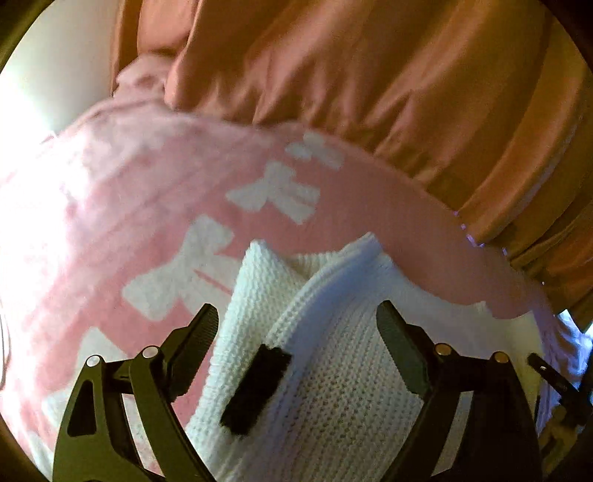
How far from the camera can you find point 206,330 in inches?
3.64

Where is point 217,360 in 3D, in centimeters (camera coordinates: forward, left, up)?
(12.1, 4.8, -7.1)

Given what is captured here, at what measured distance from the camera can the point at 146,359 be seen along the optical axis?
0.198ft

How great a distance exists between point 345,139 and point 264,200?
0.760ft

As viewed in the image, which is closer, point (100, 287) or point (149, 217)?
point (100, 287)

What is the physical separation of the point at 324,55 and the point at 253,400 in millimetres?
380

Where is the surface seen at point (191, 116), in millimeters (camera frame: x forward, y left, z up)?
(309, 173, 212)

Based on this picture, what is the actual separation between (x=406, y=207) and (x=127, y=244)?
388 mm

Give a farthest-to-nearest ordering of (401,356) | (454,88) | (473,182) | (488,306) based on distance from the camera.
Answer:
(473,182)
(488,306)
(454,88)
(401,356)

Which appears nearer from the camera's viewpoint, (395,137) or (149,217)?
(149,217)

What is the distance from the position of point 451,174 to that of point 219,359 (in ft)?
1.533

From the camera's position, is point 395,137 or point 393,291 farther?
point 395,137

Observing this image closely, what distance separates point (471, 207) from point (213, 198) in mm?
489

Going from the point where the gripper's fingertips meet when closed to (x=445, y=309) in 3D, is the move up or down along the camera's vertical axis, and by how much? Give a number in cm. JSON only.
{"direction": "down", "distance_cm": 4.3}

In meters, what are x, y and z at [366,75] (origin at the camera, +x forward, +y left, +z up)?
(0.256, -0.103, 0.245)

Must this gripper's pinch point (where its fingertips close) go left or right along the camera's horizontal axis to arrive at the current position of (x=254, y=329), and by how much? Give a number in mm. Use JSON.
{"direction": "left", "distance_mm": 26}

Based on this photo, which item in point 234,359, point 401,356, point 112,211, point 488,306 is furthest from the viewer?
point 488,306

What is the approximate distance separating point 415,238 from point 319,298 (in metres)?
0.220

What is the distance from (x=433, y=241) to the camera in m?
0.320

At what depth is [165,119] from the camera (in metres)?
0.286

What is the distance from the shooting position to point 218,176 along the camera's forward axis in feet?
0.812

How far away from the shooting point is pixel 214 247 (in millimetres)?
188

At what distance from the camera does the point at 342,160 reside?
371 millimetres

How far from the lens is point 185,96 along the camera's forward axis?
0.283m

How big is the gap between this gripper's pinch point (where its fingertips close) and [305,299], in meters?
0.023

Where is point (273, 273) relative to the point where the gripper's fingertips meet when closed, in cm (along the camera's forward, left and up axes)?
(3.7, 1.6, 1.3)

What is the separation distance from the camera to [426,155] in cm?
35.1
